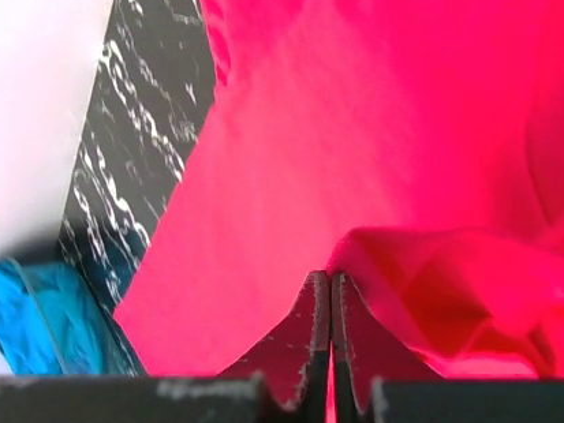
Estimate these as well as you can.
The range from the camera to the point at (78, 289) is 0.771 m.
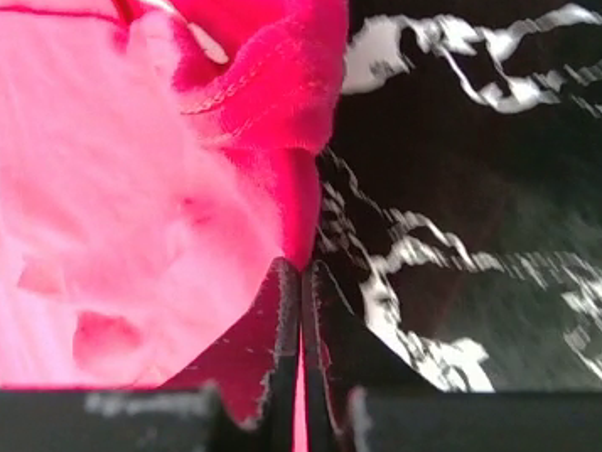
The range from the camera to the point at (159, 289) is 0.274 m.
